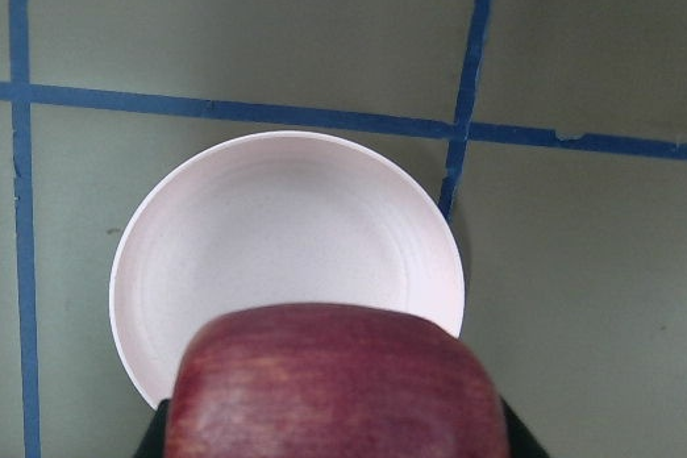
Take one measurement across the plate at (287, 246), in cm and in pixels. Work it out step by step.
Real size ≈ 18.3 cm
Opposite edges: (109, 293), (439, 214)
Size in the image = √((439 - 109)² + (293 - 214)²) = 339 px
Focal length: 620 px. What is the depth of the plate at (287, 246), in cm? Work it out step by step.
Distance = focal length · real size / size in the image = 620 · 18.3 / 339 = 33.5 cm
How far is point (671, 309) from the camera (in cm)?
38.1
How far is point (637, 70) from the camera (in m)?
0.337
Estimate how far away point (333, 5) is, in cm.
32.1
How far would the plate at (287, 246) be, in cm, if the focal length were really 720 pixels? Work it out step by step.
Distance = focal length · real size / size in the image = 720 · 18.3 / 339 = 38.9 cm
